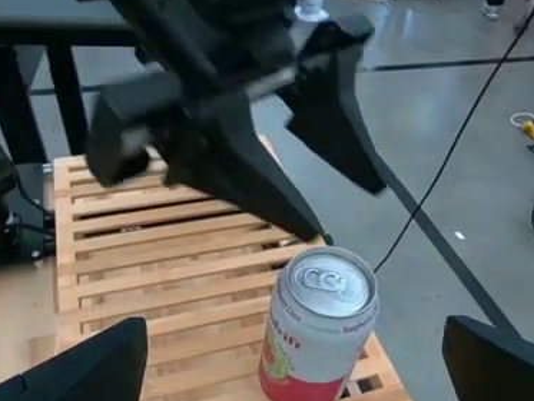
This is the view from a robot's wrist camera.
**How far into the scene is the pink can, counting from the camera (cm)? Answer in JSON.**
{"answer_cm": 26.6}

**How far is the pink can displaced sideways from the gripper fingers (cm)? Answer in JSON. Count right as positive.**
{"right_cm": 2.2}

